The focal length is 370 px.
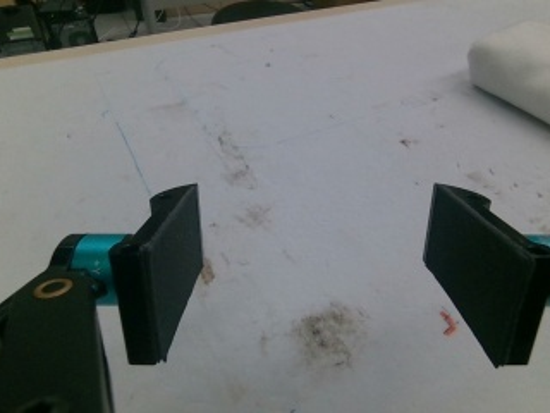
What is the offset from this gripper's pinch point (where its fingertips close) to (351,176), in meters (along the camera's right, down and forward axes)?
(0.036, -0.021, 0.120)

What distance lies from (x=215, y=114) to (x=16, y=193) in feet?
0.449

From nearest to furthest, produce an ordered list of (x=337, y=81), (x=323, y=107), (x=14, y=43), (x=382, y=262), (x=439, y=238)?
(x=439, y=238) < (x=382, y=262) < (x=323, y=107) < (x=337, y=81) < (x=14, y=43)

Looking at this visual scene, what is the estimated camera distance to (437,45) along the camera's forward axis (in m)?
0.386

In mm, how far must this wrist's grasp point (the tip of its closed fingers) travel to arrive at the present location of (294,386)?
73

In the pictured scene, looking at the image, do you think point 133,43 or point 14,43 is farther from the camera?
point 14,43

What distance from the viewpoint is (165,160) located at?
23.8 centimetres

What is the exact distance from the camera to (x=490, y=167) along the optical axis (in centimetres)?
24.1

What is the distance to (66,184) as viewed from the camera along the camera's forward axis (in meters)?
0.221

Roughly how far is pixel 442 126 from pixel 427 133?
17 millimetres

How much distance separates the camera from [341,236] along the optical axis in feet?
0.643

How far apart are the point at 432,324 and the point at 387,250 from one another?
4.2 cm

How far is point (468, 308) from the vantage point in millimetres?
89

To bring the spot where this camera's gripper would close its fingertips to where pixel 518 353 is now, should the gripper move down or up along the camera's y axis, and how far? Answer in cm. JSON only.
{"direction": "down", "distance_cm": 2.8}

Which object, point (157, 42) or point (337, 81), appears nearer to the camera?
point (337, 81)

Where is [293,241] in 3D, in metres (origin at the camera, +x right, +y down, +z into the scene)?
(0.009, 0.018, 0.193)

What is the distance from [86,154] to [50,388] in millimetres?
223

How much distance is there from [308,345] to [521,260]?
100 mm

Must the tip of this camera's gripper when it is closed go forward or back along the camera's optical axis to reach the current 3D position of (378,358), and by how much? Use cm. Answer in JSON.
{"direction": "forward", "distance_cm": 3.8}

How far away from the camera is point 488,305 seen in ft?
0.266

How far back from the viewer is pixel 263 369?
0.146 metres

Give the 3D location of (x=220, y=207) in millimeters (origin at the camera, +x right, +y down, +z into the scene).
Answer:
(-30, 0, 210)

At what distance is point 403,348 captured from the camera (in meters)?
0.153

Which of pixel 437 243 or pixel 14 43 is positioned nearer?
pixel 437 243

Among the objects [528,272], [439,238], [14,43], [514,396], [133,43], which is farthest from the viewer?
[14,43]

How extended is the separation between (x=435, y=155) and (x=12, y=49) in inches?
54.93

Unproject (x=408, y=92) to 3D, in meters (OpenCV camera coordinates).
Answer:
(0.113, -0.096, 0.312)
